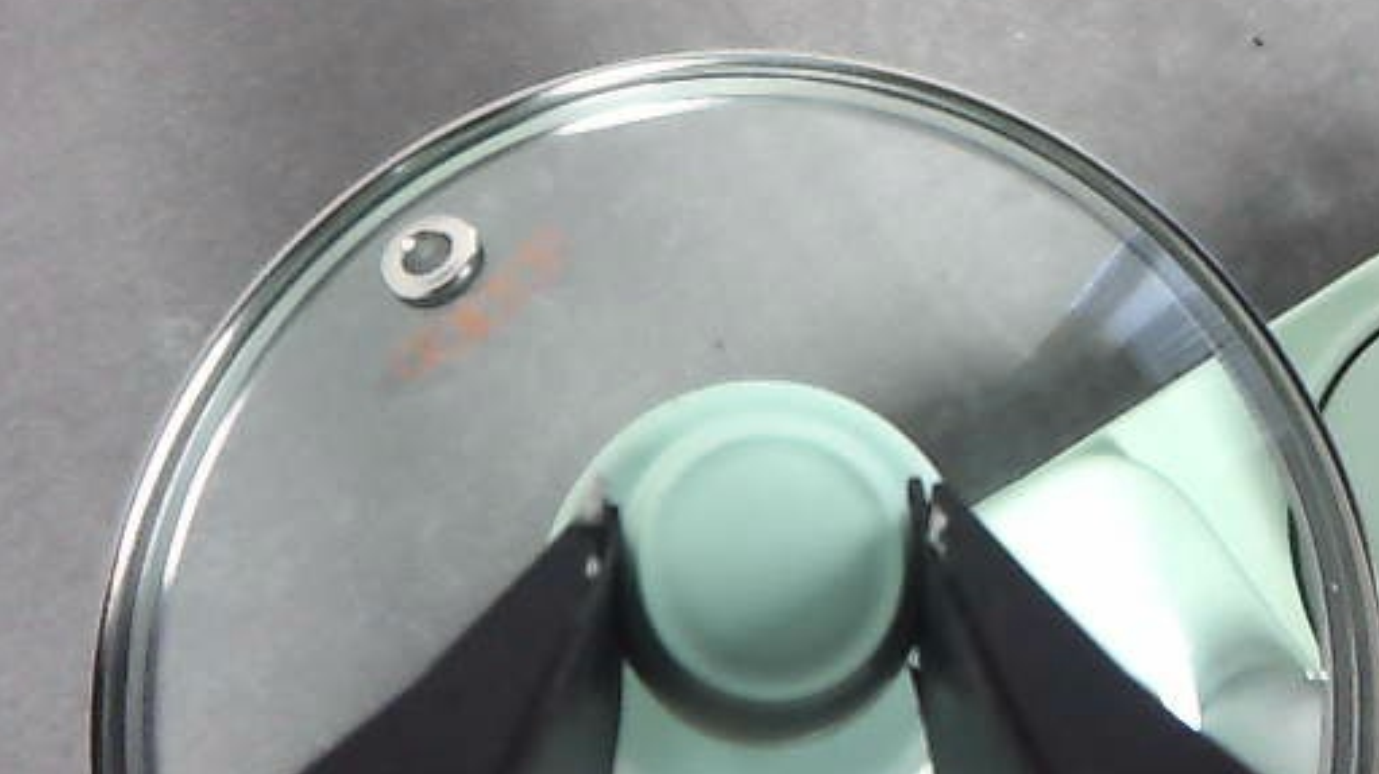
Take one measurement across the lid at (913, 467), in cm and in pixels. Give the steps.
True span ≈ 15.0 cm
Endpoints: (149, 467), (1334, 467)
Span in pixels = 1334 - 149 = 1185 px
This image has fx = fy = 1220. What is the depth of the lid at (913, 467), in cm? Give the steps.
Depth = focal length * true span / span in pixels = 1220 * 15.0 / 1185 = 15.4 cm
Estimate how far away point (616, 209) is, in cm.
17.5
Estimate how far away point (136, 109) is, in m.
0.402
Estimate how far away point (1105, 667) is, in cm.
8.6
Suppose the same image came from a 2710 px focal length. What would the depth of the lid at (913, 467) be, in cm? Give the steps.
Depth = focal length * true span / span in pixels = 2710 * 15.0 / 1185 = 34.3 cm
